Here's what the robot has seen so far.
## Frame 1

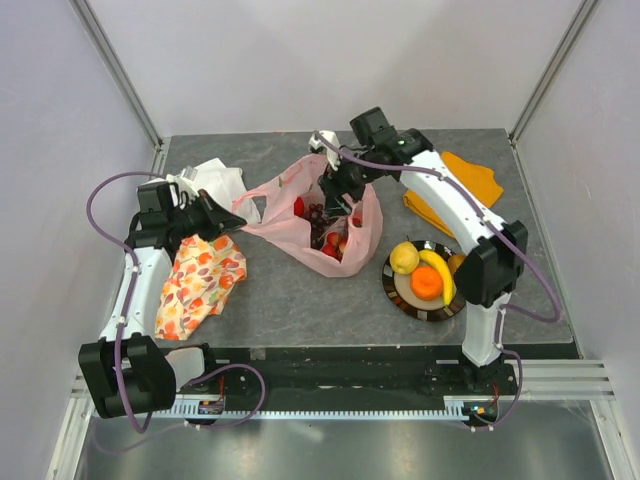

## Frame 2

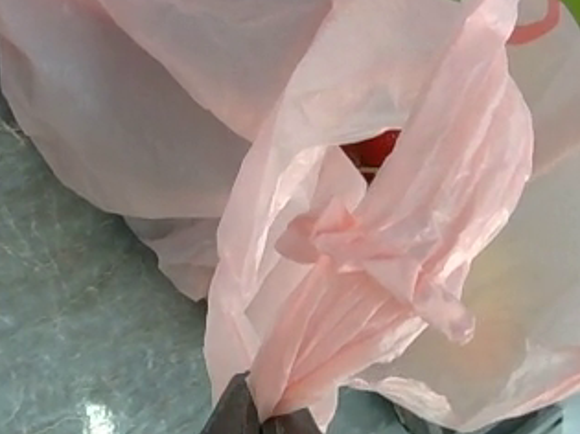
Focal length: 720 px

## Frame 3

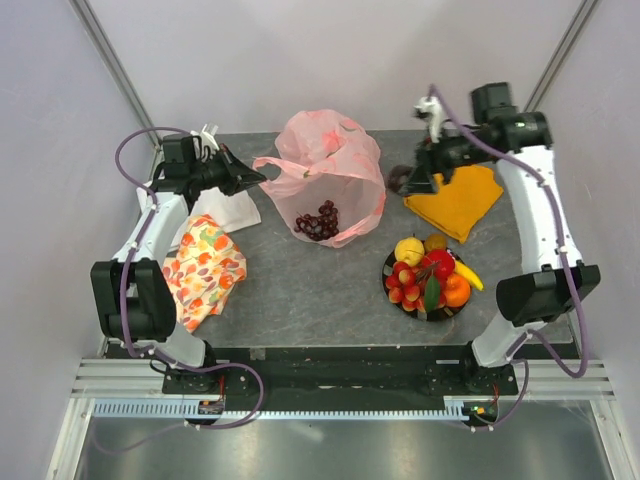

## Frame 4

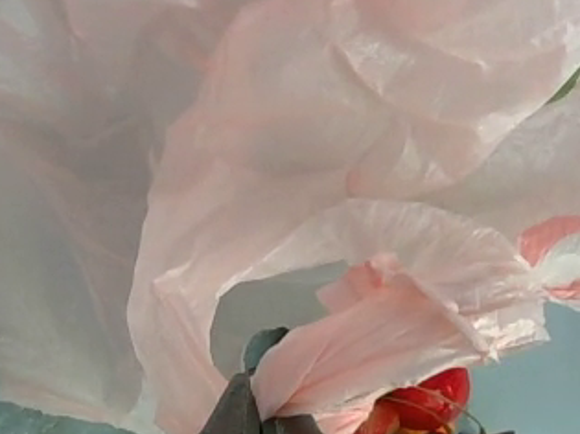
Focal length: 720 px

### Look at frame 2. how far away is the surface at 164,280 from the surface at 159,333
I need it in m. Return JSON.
{"result_m": 0.029}

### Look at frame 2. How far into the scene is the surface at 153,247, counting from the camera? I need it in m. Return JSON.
{"result_m": 0.367}

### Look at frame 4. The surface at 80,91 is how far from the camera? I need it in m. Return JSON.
{"result_m": 0.244}

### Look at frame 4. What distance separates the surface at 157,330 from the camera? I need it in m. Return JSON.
{"result_m": 0.165}

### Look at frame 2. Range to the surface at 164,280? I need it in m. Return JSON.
{"result_m": 0.383}

